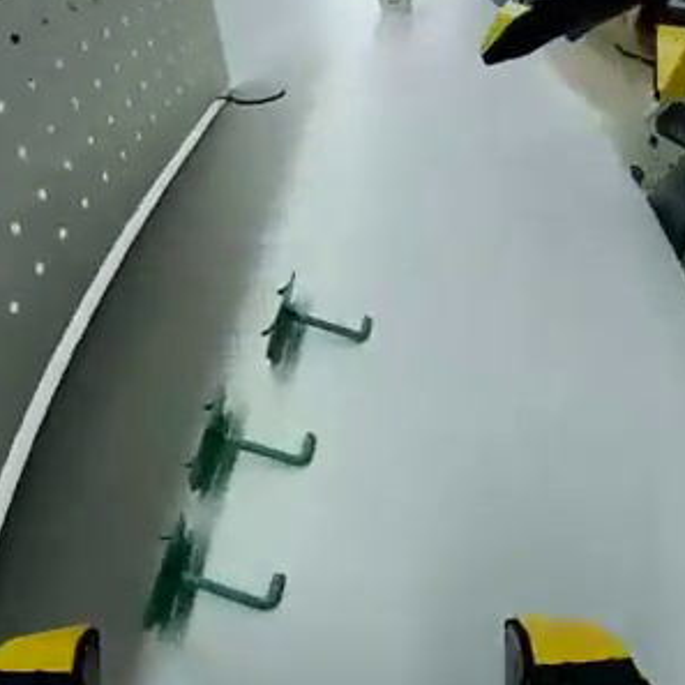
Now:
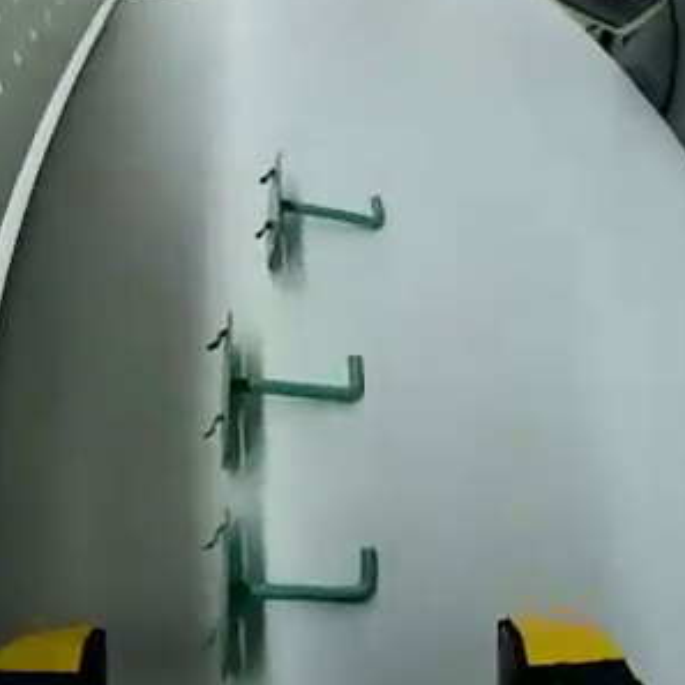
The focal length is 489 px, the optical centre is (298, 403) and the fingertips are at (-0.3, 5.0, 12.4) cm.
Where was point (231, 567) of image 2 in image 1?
[170, 556]
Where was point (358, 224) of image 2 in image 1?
[347, 337]
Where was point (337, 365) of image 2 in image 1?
[298, 438]
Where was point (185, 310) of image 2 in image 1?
[199, 375]
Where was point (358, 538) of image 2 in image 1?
[276, 564]
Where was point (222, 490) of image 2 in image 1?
[186, 503]
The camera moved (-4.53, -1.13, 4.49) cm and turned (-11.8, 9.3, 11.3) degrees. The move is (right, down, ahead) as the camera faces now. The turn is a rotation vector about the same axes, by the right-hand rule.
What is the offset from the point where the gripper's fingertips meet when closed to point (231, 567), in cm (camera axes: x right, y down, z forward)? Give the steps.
Same point in image 1: (170, 556)
Lens distortion: small
Without the rotation = (170, 556) rotated by (11.8, -9.3, -11.3) degrees = (113, 486)
Shift in x = 113 - 231 = -118 px
Pixels from centre = 113 - 298 = -185 px
Depth = (focal length * move right - pixels from centre * move ahead) / shift = (489 * (-4.53) - (-185) * 4.49) / (-118) = (-2215.17 - (-830.65)) / (-118) = -1384.52 / (-118) = 11.7 cm
Right of the camera ~ -1.7 cm
Down from the camera ~ 4.1 cm
From the fingertips = (right, down, depth) - fingertips = (-1.7, 4.1, 11.7) - (-0.3, 5.0, 12.4) = (-1.4, -0.9, -0.7) cm
Between the fingers? yes
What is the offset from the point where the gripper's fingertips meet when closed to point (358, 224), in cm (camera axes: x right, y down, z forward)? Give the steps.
Same point in image 1: (347, 337)
Lens distortion: small
Without the rotation = (347, 337) rotated by (11.8, -9.3, -11.3) degrees = (243, 230)
Shift in x = 243 - 358 = -115 px
Pixels from centre = 243 - 298 = -55 px
Depth = (focal length * move right - pixels from centre * move ahead) / shift = (489 * (-4.53) - (-55) * 4.49) / (-115) = (-2215.17 - (-246.95)) / (-115) = -1968.22 / (-115) = 17.1 cm
Right of the camera ~ 2.2 cm
Down from the camera ~ -6.6 cm
From the fingertips = (right, down, depth) - fingertips = (2.2, -6.6, 17.1) - (-0.3, 5.0, 12.4) = (2.5, -11.6, 4.7) cm
Between the fingers? no
